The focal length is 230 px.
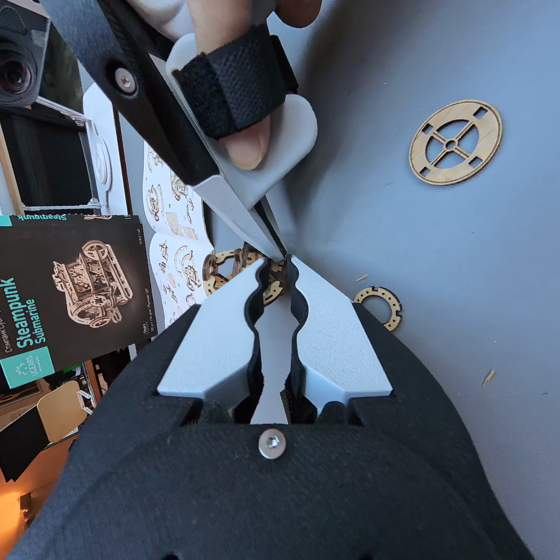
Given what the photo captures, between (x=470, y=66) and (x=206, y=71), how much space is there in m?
0.096

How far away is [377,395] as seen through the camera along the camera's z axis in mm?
63

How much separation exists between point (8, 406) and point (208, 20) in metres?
5.499

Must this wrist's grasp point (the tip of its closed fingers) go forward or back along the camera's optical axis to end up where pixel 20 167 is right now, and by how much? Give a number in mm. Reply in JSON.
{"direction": "forward", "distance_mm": 692}

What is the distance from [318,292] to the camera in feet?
0.333

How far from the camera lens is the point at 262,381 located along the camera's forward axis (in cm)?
21.8

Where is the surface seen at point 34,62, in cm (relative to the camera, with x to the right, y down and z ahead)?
(-12.0, -10.7, 11.5)

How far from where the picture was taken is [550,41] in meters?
0.075

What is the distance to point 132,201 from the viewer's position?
1.177 feet

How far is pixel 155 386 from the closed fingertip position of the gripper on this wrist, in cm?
10.4

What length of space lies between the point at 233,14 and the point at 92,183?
1276mm

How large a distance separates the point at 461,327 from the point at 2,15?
235 millimetres

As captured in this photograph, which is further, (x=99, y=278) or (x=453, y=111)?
(x=99, y=278)

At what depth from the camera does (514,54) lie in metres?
0.080

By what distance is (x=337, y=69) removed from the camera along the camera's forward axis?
12.0 cm

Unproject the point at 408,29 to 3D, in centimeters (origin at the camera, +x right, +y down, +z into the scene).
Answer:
(5.3, -10.4, 9.8)

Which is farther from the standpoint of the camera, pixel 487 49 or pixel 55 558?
pixel 487 49

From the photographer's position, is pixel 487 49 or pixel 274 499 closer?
pixel 274 499

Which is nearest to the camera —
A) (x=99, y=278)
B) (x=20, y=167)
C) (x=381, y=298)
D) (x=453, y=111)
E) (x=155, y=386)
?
(x=155, y=386)

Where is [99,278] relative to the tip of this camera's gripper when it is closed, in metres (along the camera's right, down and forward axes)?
(-0.246, 0.012, 0.169)

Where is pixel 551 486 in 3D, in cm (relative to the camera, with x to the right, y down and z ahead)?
(11.0, 8.4, 9.5)

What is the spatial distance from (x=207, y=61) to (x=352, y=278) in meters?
0.113

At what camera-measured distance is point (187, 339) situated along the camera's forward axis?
0.080m

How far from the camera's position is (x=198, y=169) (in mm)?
95

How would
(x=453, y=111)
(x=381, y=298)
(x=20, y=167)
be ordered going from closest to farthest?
1. (x=453, y=111)
2. (x=381, y=298)
3. (x=20, y=167)

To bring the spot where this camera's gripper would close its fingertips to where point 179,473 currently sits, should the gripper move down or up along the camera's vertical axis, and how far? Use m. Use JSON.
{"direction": "down", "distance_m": 0.052}

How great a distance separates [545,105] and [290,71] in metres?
0.100
